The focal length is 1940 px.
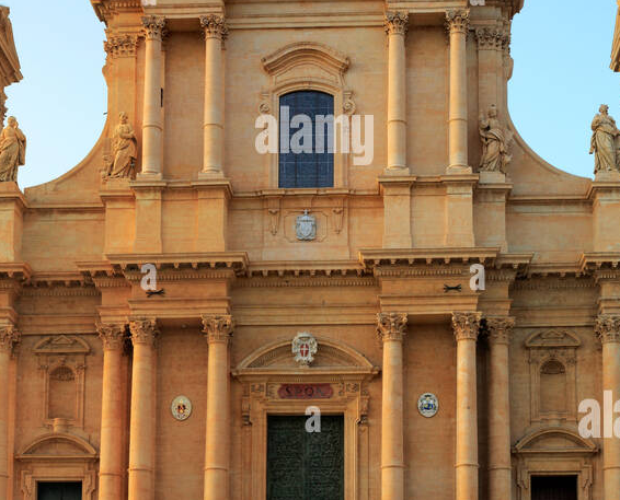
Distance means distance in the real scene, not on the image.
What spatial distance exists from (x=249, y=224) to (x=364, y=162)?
2.83m

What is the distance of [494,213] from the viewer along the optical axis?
41.3 meters

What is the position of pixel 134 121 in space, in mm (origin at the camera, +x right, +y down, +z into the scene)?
(-3892, -2837, 42971)

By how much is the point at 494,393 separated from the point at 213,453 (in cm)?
599

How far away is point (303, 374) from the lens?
135 feet

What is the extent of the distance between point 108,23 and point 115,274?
6.23 m

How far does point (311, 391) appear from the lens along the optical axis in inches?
1627

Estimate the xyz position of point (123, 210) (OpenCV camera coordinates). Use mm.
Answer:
(-4027, -851, 41910)

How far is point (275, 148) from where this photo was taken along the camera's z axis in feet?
139

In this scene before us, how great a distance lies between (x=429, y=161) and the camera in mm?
41892

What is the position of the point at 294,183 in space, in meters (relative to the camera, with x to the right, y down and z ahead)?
(-0.35, -1.45, 42.23)

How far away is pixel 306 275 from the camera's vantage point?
1624 inches

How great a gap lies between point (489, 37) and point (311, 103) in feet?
14.0

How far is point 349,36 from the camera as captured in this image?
42.6 meters

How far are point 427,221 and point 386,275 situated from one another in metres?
1.51

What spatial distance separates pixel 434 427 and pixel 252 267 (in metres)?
5.08

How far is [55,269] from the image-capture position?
42111 millimetres

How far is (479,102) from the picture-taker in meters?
42.8
